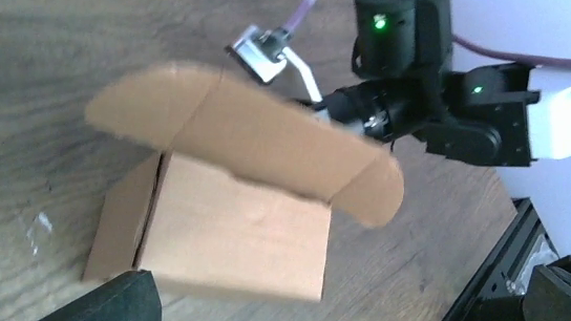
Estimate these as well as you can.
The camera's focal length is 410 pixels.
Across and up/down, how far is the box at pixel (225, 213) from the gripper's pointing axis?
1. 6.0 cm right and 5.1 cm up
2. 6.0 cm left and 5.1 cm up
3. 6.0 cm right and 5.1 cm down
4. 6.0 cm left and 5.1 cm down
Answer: 4
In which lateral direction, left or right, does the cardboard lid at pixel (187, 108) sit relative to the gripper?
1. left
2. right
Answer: 1
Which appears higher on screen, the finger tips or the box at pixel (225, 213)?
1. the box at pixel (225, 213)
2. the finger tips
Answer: 1
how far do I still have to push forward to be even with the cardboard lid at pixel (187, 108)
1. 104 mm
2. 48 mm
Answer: 1
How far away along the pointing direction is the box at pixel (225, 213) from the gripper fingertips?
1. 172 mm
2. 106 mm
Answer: 2
